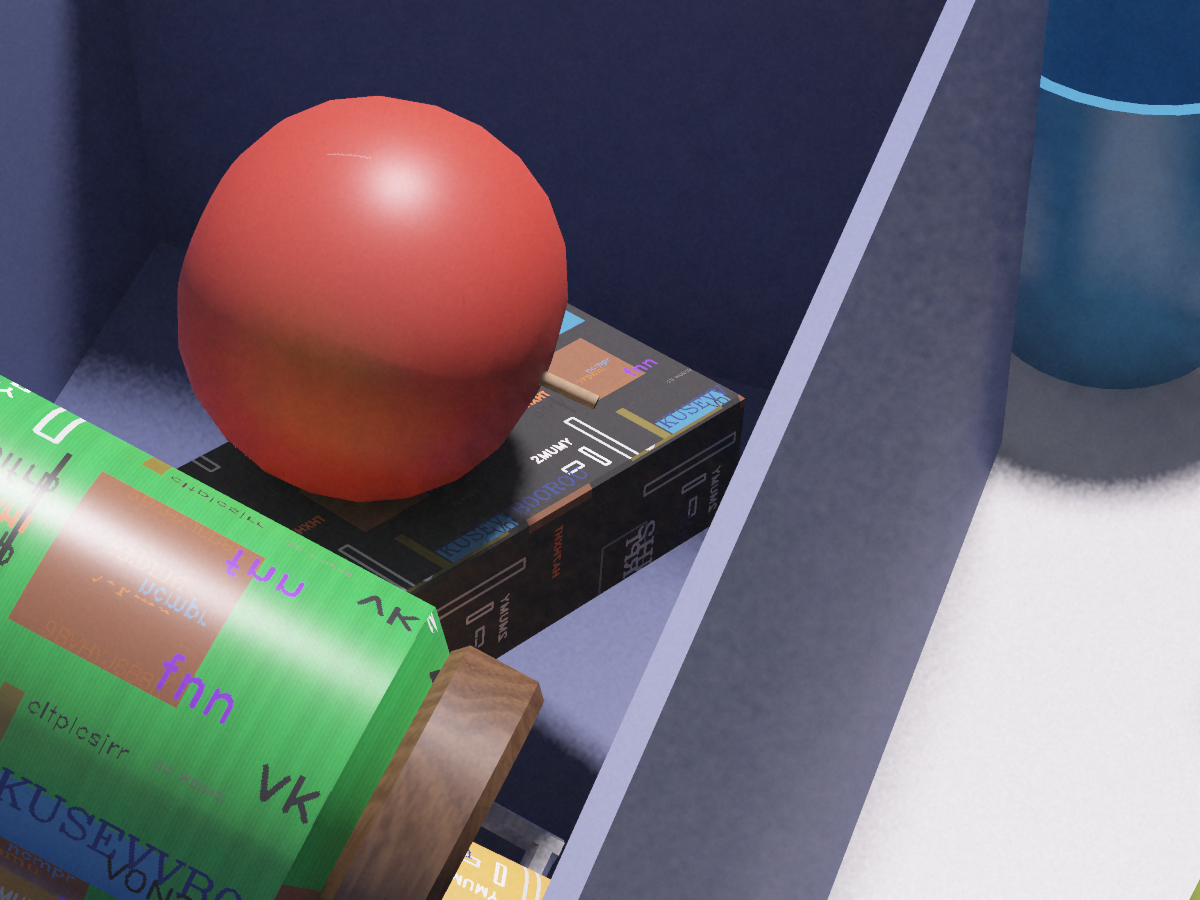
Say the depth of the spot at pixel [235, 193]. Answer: 558 millimetres
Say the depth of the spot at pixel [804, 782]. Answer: 597 millimetres
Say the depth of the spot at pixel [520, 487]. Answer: 594 millimetres
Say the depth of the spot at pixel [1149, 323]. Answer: 731 millimetres
